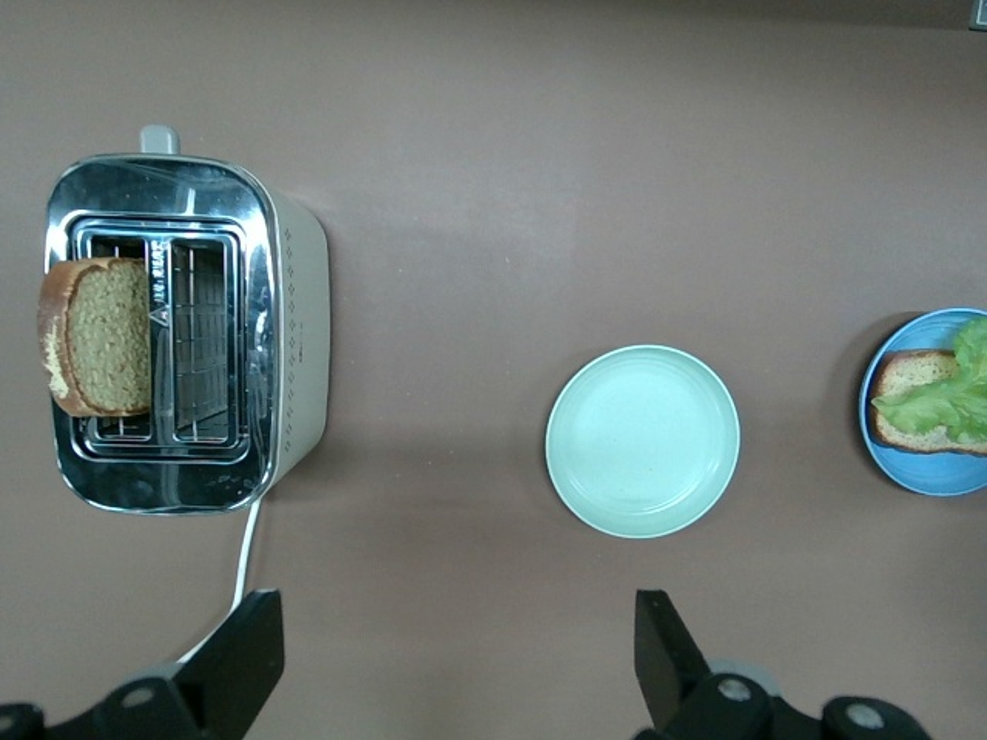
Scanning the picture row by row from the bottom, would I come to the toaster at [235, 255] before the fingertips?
no

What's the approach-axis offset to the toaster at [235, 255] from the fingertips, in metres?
0.247 m

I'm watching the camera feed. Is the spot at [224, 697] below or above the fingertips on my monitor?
below

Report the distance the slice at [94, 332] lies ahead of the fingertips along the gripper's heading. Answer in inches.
8.6 in

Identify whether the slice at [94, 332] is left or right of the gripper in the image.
left

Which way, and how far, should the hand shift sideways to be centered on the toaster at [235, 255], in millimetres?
167 mm to the left

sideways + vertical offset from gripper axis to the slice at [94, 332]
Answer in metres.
0.247 m to the left, then 0.072 m up

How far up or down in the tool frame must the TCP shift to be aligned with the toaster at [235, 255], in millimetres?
123 mm up

